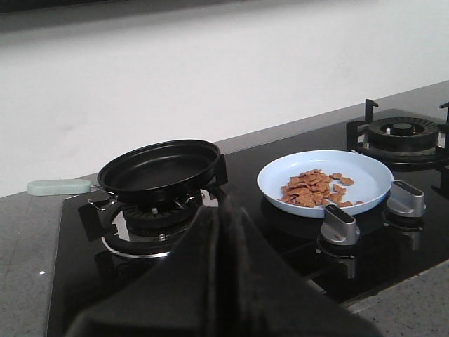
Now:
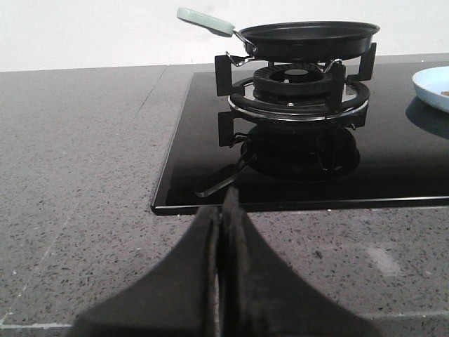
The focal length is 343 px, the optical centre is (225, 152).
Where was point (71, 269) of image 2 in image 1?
out of view
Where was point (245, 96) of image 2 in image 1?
[118, 232]
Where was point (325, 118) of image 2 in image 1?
hidden
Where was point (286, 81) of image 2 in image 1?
[154, 210]
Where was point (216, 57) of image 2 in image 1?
[79, 208]
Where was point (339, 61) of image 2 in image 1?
[193, 196]
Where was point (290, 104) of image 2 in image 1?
[161, 236]
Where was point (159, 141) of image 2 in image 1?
[34, 322]
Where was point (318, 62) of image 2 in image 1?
[177, 198]
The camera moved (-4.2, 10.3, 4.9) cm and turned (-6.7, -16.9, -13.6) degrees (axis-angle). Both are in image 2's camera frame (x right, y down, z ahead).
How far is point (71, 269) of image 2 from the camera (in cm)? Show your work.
Same point in image 1: out of view, so can't triangulate
Depth by eye ~ 20.4 cm
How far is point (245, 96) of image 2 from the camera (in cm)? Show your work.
Same point in image 1: (118, 232)
Lens distortion: small
Without the rotation = (118, 232) rotated by (6.7, 16.9, 13.6) degrees = (213, 174)
Parallax in y = 174 - 96 = 78 px
Pixels from centre = 174 - 152 = 22 px
Depth = (focal length * move down - pixels from centre * move ahead) / parallax = (343 * 10.3 - 22 * 4.9) / 78 = (3532.9 - 107.8) / 78 = 3425.1 / 78 = 43.9 cm
